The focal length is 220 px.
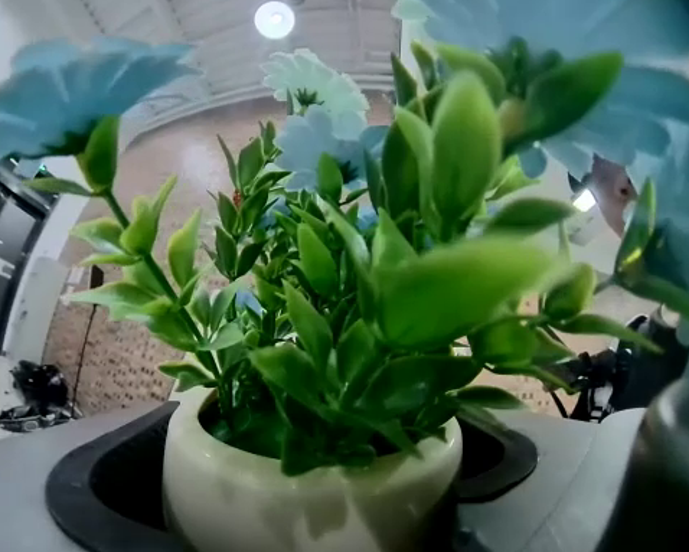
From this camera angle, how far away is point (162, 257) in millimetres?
1829

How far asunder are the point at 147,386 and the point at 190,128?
4.212 metres

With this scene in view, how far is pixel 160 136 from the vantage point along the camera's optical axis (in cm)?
303.0

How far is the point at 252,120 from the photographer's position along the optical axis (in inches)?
113.18

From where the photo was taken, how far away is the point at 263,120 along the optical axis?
9.347 ft

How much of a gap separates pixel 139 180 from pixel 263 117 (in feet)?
7.380

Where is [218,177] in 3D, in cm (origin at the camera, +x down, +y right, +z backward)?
(-124.7, -149.3, -229.6)

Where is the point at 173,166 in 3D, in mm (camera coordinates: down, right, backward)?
(-1731, -2460, -2499)

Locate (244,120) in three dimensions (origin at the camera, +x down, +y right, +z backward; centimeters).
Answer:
(-256.0, -149.2, -290.5)

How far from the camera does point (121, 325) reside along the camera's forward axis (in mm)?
1503

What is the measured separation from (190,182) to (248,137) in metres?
1.036

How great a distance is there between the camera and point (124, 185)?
2458 millimetres

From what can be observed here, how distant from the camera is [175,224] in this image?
79.10 inches

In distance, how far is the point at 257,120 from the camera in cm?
286.8

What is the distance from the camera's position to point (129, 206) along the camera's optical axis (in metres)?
2.208

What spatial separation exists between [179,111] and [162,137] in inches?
36.12
